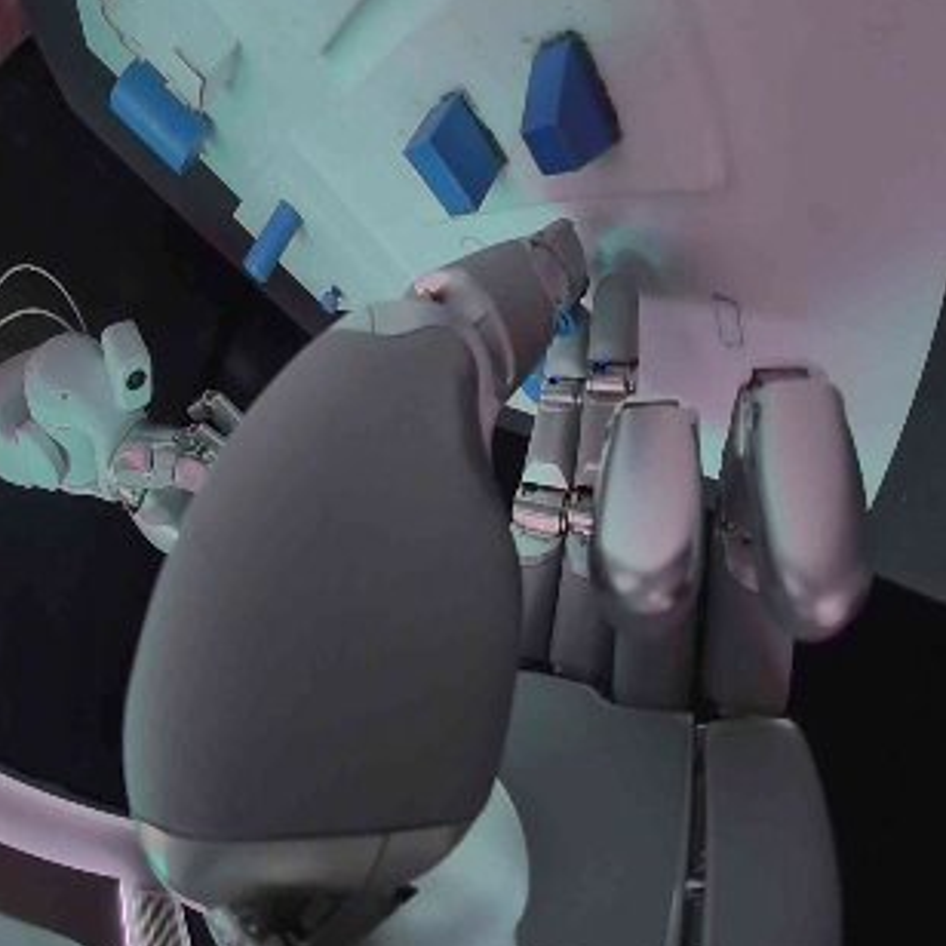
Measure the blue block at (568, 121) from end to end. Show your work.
Real size ~ 2.1 cm
Edges: (538, 54), (586, 161)
Size in the image = sqrt((586 - 538)**2 + (161 - 54)**2) = 117 px
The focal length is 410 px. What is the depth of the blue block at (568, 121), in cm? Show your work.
Distance from the camera = focal length * real size / size in the image = 410 * 2.1 / 117 = 7.4 cm
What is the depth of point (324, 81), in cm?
12.5
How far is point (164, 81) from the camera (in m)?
0.160
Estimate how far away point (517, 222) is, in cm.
13.5
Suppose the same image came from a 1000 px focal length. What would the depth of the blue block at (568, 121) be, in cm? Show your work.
Distance from the camera = focal length * real size / size in the image = 1000 * 2.1 / 117 = 17.9 cm
